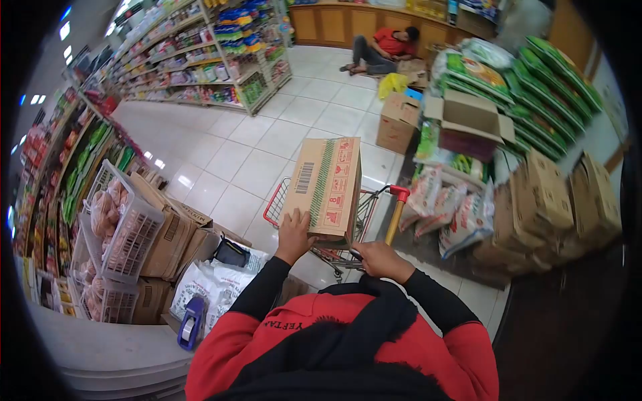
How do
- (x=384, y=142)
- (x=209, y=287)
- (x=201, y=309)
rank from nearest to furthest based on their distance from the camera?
(x=201, y=309) < (x=209, y=287) < (x=384, y=142)

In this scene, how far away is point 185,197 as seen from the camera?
1816 mm

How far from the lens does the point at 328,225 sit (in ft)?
1.809

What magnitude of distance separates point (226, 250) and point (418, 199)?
1038 millimetres

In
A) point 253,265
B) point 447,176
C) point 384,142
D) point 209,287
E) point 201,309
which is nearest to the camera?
point 201,309

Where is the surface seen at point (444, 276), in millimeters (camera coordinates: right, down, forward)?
(868, 574, 1220)

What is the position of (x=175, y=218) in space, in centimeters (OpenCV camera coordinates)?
(-49.2, 7.3, 54.8)

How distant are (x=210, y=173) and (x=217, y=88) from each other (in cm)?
110.7

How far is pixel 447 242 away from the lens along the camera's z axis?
3.912 feet

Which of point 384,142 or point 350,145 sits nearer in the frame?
point 350,145

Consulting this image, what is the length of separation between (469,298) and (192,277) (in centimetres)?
162.9

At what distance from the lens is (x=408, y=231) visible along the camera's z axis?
1.331 metres

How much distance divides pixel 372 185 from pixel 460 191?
27.12 inches

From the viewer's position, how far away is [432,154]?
3.800 feet

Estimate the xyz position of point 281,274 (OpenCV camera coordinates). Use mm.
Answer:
(-100, 182, 453)

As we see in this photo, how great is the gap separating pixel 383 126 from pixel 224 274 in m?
1.475

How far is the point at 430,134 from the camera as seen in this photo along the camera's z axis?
118.8 centimetres

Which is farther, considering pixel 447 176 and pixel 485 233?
pixel 447 176

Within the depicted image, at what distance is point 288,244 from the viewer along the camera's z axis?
47.6 cm

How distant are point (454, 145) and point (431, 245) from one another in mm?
705

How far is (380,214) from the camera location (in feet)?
4.737

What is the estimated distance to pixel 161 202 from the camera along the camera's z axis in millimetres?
513

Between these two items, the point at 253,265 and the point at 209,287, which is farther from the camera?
the point at 253,265
